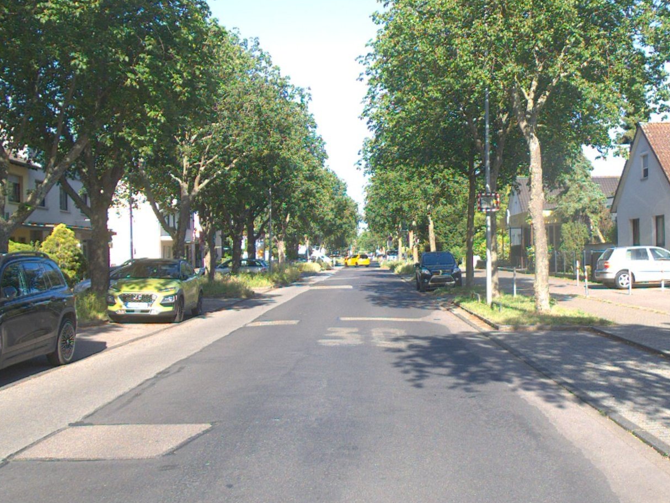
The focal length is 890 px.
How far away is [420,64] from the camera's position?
1782 centimetres

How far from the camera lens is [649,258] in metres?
30.8

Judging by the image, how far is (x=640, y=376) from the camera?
35.8 ft

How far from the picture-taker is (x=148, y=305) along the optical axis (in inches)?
877

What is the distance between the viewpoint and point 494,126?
99.8 ft

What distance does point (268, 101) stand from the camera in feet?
118

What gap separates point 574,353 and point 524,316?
536cm

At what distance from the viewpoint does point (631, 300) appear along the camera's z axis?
2432cm

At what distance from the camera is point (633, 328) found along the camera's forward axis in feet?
53.1

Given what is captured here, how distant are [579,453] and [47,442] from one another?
451 centimetres

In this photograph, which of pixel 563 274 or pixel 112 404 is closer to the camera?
pixel 112 404

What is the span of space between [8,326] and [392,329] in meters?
8.45

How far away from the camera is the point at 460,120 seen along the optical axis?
1169 inches

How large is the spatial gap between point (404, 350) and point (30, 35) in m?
9.49

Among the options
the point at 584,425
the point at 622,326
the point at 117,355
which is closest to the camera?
the point at 584,425

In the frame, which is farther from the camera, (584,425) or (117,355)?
(117,355)

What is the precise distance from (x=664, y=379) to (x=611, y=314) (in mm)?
9409

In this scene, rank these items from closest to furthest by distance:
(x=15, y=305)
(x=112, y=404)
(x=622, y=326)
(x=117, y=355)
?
(x=112, y=404), (x=15, y=305), (x=117, y=355), (x=622, y=326)

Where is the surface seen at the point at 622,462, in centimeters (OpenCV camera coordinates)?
(219, 154, 664)

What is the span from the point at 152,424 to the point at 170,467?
219cm

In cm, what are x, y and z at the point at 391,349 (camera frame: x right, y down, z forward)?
(93, 153, 1466)

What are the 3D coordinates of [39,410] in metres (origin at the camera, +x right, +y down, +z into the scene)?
(-3.08, 1.58, 9.60)
